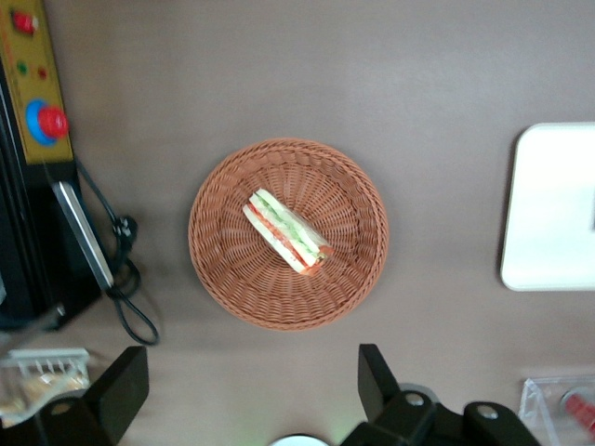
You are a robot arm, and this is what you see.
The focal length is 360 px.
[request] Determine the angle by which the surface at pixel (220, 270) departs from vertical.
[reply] 32 deg
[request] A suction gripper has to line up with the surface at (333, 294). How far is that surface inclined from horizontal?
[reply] 43 deg
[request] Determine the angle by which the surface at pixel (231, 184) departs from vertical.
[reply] 30 deg
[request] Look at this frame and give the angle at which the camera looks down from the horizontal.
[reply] 77 deg
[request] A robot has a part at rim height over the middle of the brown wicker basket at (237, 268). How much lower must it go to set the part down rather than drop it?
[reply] 0.048 meters
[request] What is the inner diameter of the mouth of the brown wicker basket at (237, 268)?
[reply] 0.277 meters
